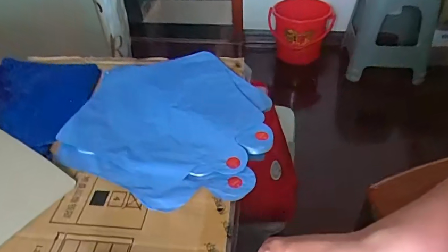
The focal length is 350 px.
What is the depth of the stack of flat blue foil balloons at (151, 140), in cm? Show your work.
Endpoints: (56, 136), (273, 136)
True size ≈ 27.1 cm
Size in the image = 273 - 56 = 217 px
Distance from the camera = focal length * true size / size in the image = 350 * 27.1 / 217 = 43.7 cm
